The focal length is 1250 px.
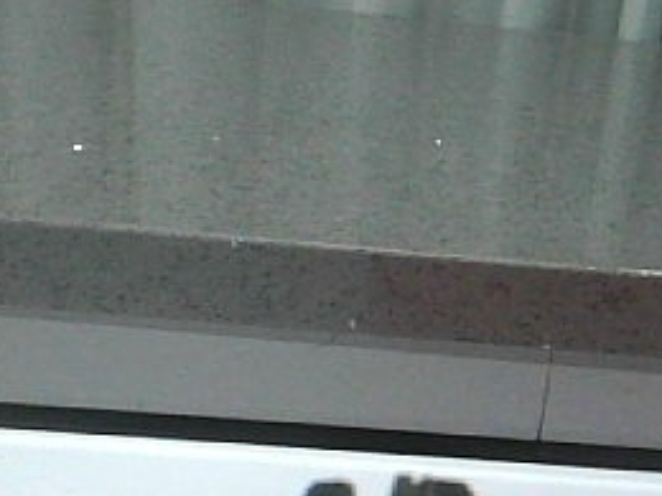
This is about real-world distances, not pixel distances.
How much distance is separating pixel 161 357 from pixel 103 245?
5.8cm

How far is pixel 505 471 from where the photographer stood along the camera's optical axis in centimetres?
54.1

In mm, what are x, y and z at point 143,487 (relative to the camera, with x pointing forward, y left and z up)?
(507, 76, -97)

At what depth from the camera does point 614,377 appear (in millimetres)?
546

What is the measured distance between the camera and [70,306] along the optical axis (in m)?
0.528

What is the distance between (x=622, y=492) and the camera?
20.93 inches

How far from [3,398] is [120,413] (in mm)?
50

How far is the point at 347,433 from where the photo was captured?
0.562 meters

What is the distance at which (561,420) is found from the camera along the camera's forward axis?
55.4 centimetres

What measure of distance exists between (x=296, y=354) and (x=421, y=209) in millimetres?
90

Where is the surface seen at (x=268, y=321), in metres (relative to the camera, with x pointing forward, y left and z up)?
(0.528, 0.026, -0.031)

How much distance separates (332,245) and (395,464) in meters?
0.102

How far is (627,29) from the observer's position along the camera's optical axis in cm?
101.6

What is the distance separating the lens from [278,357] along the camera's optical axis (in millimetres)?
544

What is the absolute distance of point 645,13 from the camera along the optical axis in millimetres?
1003

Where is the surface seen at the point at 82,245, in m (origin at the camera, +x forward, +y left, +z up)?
(0.519, 0.102, 0.001)
